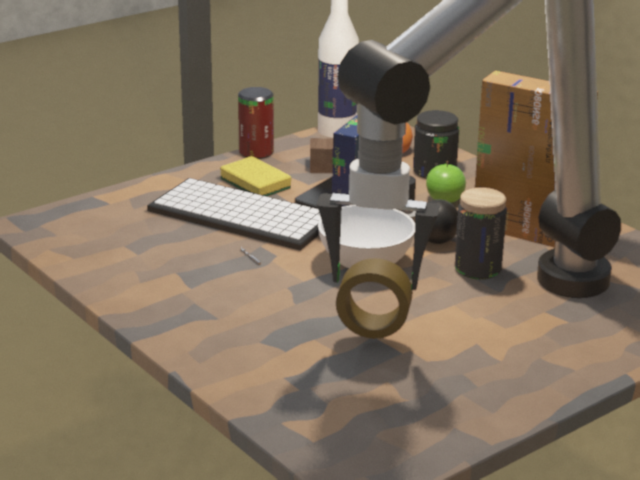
The 3D distance between the bowl at column 372, row 234 and the jar at column 435, row 141 comes to 1 ft.
Measured from the camera, the jar at column 435, row 141 is 8 ft away.
The estimated depth of the bowl at column 372, row 234 from the camera is 7 ft.
The image puts point column 413, row 37 at a depth of 6 ft.
The vector from the keyboard at column 240, row 213 to point column 413, row 37 has a length of 2 ft.
Relative to the camera, the keyboard at column 240, row 213 sits at a depth of 7 ft.
